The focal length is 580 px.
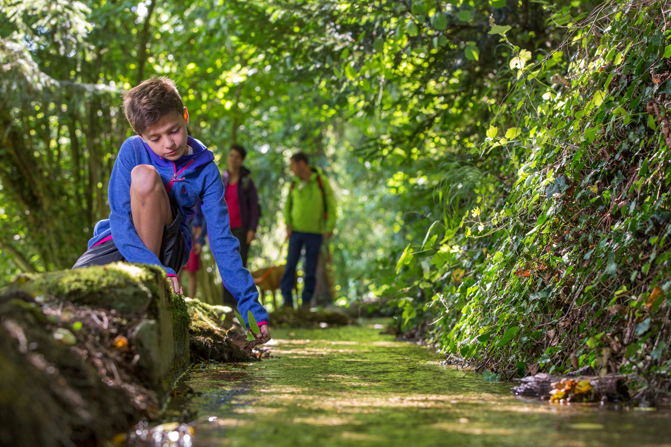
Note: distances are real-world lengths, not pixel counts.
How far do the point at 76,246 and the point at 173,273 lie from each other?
6243mm

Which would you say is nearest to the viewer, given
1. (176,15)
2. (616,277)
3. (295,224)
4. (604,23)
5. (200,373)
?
(616,277)

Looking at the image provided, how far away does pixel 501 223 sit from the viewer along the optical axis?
3.44 metres

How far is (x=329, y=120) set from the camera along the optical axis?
432 inches

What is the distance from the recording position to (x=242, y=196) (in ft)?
24.5

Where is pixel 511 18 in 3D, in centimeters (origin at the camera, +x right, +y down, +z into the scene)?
(147, -172, 488)

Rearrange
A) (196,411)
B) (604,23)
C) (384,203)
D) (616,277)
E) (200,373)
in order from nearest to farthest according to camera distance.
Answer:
(196,411), (616,277), (200,373), (604,23), (384,203)

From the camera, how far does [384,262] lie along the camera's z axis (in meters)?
4.99

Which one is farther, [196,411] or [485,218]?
[485,218]

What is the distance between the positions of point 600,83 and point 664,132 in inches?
25.8

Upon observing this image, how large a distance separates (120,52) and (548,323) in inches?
348

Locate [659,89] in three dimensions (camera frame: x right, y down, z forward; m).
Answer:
(1.41, -0.58, 2.55)

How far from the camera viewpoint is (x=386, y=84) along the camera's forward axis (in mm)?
5191

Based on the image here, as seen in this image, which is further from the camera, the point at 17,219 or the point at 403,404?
the point at 17,219

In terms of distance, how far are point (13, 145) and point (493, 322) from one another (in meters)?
7.33

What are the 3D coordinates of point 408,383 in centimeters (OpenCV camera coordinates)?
(32, 71, 260)

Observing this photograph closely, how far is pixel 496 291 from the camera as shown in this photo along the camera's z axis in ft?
9.85

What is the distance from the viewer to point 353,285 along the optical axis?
52.0ft

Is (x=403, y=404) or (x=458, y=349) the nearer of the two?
(x=403, y=404)

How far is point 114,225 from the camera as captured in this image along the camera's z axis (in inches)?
111

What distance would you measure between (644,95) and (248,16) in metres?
4.00

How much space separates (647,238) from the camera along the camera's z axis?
7.47 ft

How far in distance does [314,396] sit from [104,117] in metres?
7.23
